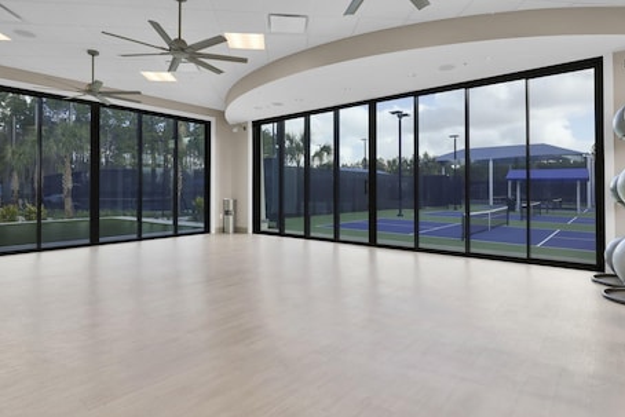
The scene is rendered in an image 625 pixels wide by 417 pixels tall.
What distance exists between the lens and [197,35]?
5.92 meters

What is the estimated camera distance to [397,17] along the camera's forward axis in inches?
208

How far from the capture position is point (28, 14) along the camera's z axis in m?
5.20

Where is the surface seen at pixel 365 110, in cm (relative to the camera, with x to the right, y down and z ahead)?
(119, -220, 898)

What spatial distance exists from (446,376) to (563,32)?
4567mm

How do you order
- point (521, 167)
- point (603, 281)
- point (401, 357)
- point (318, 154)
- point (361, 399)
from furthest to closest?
point (318, 154) > point (521, 167) > point (603, 281) > point (401, 357) > point (361, 399)

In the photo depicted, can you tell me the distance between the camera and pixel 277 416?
91.9 inches

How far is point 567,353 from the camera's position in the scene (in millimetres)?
3162

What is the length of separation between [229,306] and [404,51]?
13.5 feet

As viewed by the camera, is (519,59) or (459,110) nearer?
(519,59)

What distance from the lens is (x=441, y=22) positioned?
5.33m

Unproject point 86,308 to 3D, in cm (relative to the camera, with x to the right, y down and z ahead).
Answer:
(-236, 104, 438)

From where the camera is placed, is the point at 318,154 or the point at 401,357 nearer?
the point at 401,357

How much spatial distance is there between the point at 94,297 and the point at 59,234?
5502mm

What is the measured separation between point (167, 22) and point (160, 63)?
1.89 metres

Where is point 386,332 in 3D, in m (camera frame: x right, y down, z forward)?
(0.65, 1.07, 3.61)

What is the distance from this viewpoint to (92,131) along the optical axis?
911 centimetres

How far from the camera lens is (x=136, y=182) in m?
10.1

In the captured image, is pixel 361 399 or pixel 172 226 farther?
pixel 172 226

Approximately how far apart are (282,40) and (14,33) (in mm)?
3892

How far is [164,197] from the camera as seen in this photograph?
10799mm

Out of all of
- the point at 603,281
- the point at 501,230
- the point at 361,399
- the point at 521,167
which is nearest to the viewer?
the point at 361,399

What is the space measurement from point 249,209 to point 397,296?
742cm
